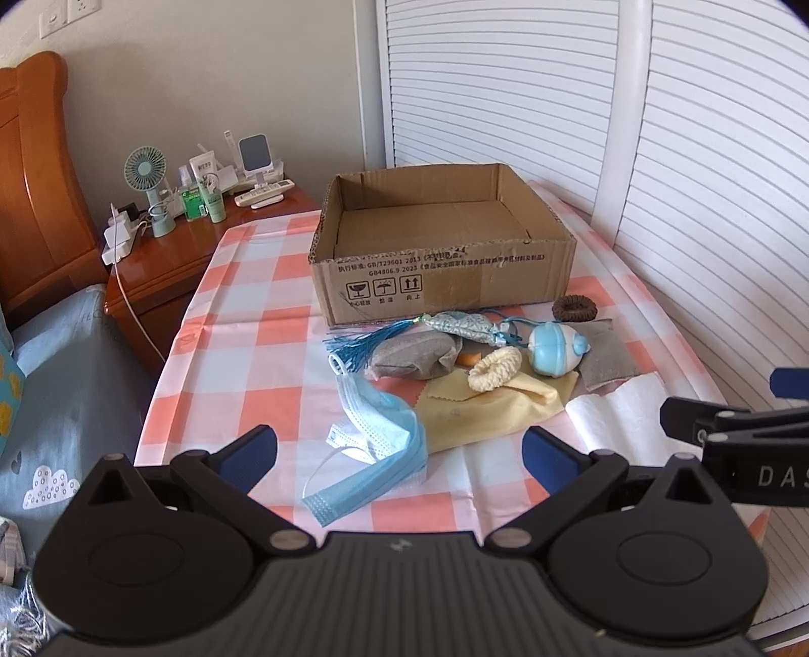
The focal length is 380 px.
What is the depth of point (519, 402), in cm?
28.2
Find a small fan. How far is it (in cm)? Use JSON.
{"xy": [147, 177], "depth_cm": 63.3}
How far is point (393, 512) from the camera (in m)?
0.238
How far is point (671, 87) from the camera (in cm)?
29.1
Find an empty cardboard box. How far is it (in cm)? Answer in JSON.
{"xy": [445, 263], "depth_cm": 33.2}
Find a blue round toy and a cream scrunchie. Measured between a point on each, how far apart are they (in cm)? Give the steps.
Blue round toy: pixel (554, 349), depth ≈ 28.9 cm
Cream scrunchie: pixel (494, 368), depth ≈ 29.2 cm
Difference in the image plane ≈ 5.3 cm
Depth difference = 29.2 - 28.9 = 0.3 cm
Total distance = √(difference in the image plane² + depth difference²) = √(5.3² + 0.3²) = 5.3 cm
